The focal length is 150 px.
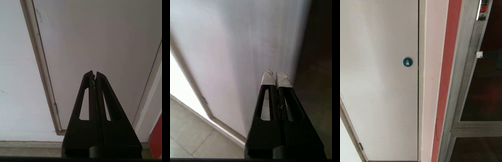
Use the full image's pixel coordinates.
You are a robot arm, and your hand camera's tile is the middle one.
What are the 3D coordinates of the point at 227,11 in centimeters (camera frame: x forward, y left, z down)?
(39.6, 6.2, -18.8)

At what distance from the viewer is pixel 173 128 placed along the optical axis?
4.880 feet

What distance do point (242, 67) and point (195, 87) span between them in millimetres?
559

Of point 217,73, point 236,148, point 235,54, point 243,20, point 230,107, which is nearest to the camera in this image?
point 243,20

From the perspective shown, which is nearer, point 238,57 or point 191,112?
point 238,57

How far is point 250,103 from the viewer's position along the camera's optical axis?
0.663 m

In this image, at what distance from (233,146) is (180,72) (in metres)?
0.809

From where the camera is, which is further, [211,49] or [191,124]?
[191,124]

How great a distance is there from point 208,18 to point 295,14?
28.8 cm

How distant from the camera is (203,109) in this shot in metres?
1.168

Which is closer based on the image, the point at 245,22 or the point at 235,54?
the point at 245,22

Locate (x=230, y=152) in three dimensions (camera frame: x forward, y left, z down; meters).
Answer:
(1.294, 0.183, 0.626)

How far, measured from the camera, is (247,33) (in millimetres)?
400

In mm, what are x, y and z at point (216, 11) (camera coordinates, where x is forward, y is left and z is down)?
(419, 97, -198)

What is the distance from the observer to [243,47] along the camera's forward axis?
448mm

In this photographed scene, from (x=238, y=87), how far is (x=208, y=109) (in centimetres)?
66.8

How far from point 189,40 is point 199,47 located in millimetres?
53

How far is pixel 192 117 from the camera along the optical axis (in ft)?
5.037

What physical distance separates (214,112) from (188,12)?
0.814 m

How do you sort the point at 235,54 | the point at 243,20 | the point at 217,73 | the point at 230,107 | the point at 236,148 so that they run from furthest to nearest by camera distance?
the point at 236,148
the point at 230,107
the point at 217,73
the point at 235,54
the point at 243,20

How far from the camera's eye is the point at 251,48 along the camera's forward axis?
430 mm

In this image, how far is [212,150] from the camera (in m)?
1.312

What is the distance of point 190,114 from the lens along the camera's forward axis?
1565 mm
